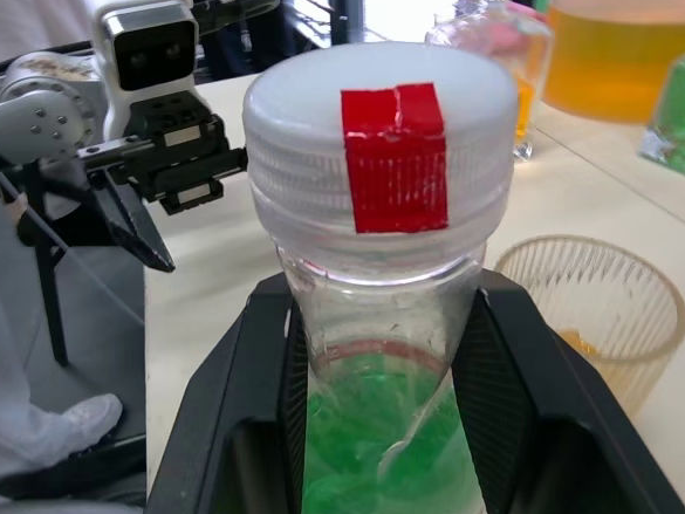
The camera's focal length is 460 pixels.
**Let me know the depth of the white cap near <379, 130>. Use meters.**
0.054 meters

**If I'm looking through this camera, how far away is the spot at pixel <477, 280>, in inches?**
2.9 inches

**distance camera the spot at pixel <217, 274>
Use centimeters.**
32.0 centimeters

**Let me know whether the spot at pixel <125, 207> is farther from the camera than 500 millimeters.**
No

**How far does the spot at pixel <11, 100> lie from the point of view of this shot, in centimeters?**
25.4 centimeters

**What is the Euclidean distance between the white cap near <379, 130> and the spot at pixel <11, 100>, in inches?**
11.4 inches

